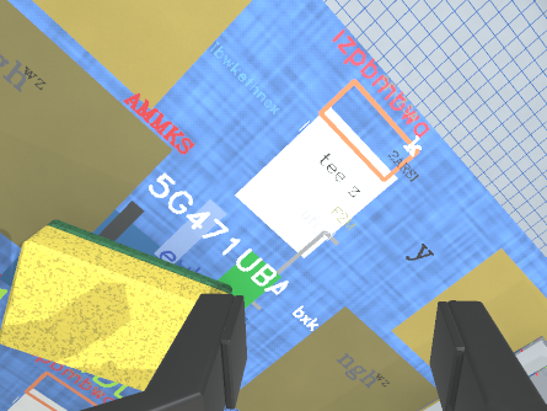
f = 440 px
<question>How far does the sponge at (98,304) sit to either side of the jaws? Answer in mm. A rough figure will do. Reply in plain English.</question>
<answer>For the fingers to line up with the sponge at (98,304), the hand should shift 107mm left.</answer>
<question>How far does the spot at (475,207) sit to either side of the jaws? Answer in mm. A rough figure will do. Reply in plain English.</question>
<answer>For the fingers to line up with the spot at (475,207), the hand should shift 68mm right.</answer>
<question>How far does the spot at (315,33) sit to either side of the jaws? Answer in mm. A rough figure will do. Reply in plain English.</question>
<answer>For the fingers to line up with the spot at (315,33), the hand should shift 9mm left.</answer>
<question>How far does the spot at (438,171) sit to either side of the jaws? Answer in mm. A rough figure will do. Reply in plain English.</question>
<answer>For the fingers to line up with the spot at (438,171), the hand should shift 48mm right.</answer>
